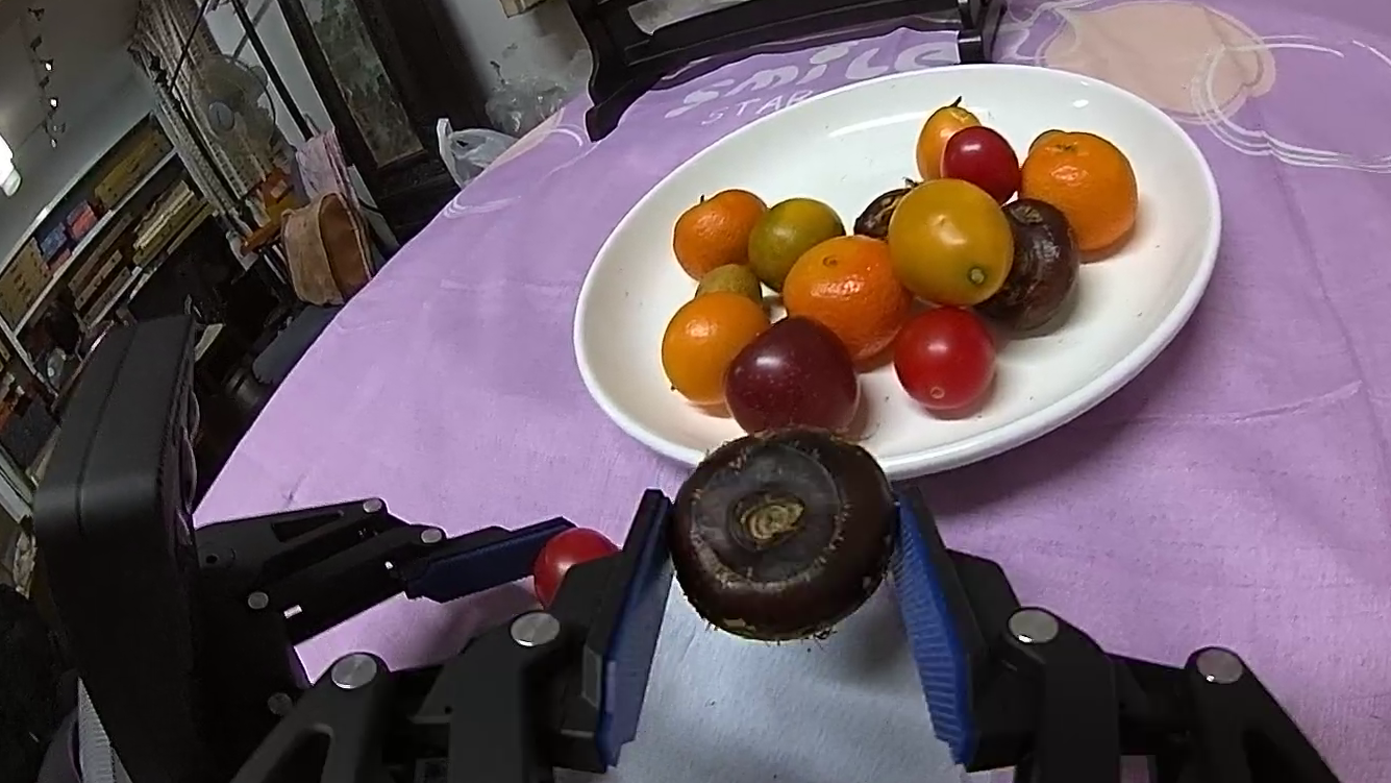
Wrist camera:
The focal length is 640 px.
Prompt: Is the claim 'the red tomato at x=943, y=352 is nearer the camera than the dark brown fruit at x=781, y=536' false?
Response: Yes

Prompt: If the robot was trying to centre the red tomato at x=943, y=352, did its aim overshoot to the right?
Response: No

Prompt: Which half, bottom or top, does the red tomato at x=943, y=352 occupy after the frame is given a three-quarter turn anticlockwise?
Response: Bottom

Prompt: Suppose a lens blur is added that grows stronger with distance from the camera. Which of the small orange at x=712, y=328 or the dark brown fruit at x=781, y=536 would be more blurred?
Response: The small orange

